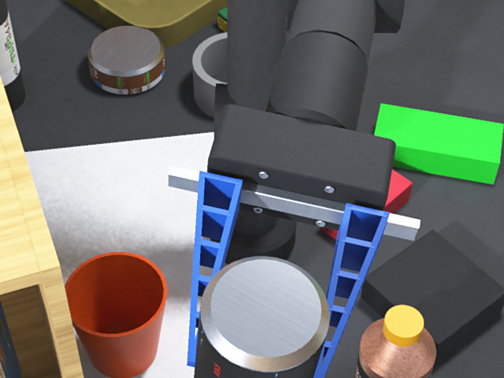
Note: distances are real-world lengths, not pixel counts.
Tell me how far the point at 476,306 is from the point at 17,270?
0.46 metres

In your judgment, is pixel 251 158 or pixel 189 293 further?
pixel 189 293

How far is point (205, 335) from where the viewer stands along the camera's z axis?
409mm

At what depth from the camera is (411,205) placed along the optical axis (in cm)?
103.4

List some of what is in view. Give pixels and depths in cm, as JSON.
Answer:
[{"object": "block", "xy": [442, 142], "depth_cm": 104.8}, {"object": "can", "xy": [127, 60], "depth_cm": 112.1}]

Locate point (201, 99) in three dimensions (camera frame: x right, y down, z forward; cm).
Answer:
(-5.5, -9.7, 110.9)

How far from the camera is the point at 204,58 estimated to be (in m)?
1.12

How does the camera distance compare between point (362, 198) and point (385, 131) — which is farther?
point (385, 131)

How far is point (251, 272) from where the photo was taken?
0.42 m

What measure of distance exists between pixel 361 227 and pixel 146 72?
635mm

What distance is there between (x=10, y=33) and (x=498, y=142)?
51.4 centimetres

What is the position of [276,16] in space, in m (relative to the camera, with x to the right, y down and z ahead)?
(0.019, -0.136, 0.809)

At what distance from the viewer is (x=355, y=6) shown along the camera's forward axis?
58.4cm

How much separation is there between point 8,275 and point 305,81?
0.22 meters

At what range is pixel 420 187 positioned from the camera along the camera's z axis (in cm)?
105.0

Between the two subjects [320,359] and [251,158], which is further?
[251,158]

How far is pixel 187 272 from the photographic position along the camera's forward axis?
0.97 metres

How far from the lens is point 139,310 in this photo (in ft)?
3.01
